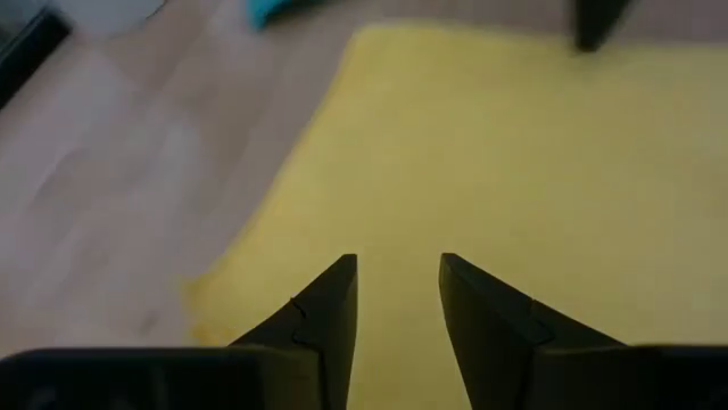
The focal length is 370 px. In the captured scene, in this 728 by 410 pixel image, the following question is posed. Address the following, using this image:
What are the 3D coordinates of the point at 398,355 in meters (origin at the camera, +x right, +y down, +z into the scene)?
(0.012, 0.054, 0.136)

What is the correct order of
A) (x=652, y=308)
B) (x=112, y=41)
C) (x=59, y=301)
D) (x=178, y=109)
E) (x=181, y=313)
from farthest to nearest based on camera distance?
(x=112, y=41) > (x=178, y=109) > (x=59, y=301) > (x=181, y=313) > (x=652, y=308)

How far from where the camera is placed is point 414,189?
0.17 metres

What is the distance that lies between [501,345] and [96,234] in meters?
0.23

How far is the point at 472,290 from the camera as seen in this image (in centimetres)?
8.1

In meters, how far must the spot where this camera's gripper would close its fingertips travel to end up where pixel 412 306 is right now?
0.04

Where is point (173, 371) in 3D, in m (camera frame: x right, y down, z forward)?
(-0.019, 0.016, 0.035)

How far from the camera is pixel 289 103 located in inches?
8.59

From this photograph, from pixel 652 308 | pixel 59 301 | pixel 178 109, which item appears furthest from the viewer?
pixel 178 109

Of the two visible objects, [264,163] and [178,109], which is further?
[178,109]

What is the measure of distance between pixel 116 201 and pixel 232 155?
77mm

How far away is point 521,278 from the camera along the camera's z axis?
0.451ft

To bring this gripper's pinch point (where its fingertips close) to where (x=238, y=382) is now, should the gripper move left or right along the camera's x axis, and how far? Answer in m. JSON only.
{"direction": "left", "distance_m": 0.023}

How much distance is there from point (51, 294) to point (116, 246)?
4.1cm

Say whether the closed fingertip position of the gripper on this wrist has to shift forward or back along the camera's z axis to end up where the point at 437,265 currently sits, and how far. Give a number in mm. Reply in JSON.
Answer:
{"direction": "forward", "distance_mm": 39}

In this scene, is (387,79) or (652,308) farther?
(387,79)

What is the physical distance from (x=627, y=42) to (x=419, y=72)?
0.10 metres

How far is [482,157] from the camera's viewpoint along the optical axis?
166mm

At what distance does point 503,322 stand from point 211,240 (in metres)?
0.16

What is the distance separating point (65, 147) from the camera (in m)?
0.26

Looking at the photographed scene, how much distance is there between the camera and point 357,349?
0.14 metres

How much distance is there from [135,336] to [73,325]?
0.04 meters

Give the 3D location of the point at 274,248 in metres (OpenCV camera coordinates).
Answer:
(-0.043, 0.019, 0.172)

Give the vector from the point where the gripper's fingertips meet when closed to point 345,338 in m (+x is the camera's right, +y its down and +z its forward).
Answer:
(-0.015, 0.009, -0.030)

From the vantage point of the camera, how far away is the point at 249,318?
0.16 m

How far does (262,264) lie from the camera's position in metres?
0.17

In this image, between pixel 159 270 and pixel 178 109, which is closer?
pixel 159 270
